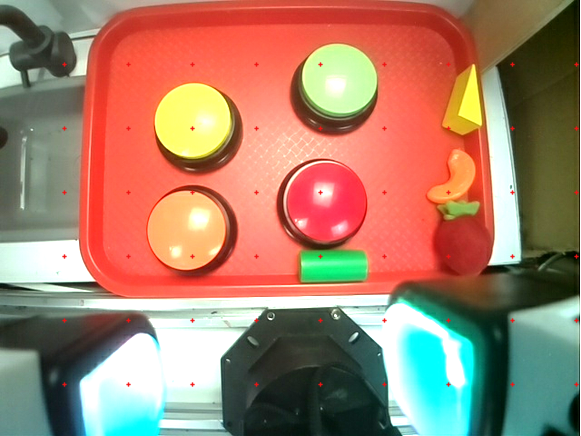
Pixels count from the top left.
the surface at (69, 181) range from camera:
295 mm
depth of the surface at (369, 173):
300 mm
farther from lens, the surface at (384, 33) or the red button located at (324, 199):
the surface at (384, 33)
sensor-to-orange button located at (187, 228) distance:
261 mm
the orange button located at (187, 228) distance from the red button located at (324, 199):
122 mm
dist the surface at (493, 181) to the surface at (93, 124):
417 mm
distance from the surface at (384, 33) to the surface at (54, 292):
440 mm
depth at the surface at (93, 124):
287 mm
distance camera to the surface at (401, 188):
299 mm
